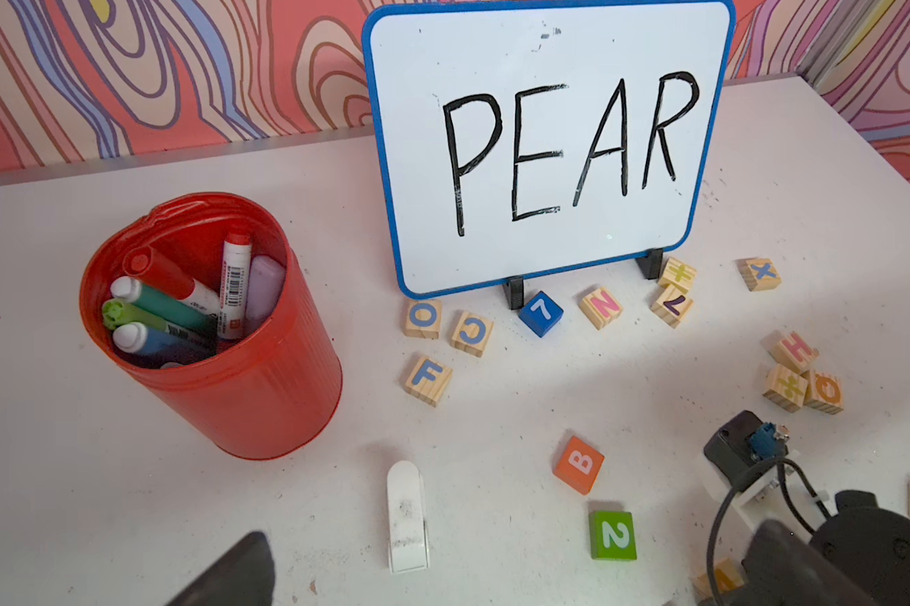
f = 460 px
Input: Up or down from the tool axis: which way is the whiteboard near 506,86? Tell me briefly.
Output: The gripper should go up.
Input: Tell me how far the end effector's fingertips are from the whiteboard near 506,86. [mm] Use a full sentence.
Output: Right now, the whiteboard is 322 millimetres from the gripper tips.
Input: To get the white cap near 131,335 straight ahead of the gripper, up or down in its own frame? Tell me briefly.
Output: Go down.
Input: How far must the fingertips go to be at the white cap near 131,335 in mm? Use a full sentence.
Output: The white cap near 131,335 sits 237 millimetres from the gripper's fingertips.
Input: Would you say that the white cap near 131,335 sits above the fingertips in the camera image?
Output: Yes.
